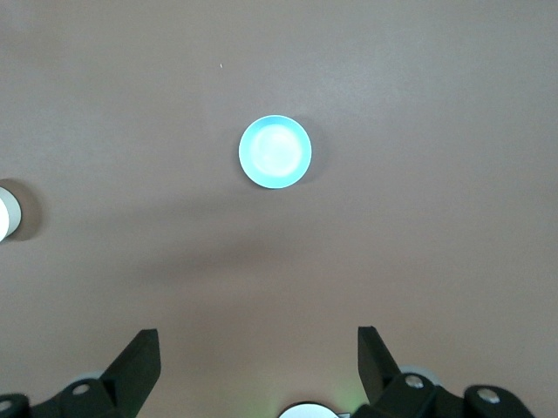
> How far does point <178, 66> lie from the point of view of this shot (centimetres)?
Maybe 57.2cm.
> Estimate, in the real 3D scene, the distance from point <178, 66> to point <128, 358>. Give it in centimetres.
55.3cm
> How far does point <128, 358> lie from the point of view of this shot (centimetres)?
Estimated at 12.3cm.
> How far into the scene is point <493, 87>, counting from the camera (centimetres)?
56.4cm from the camera.
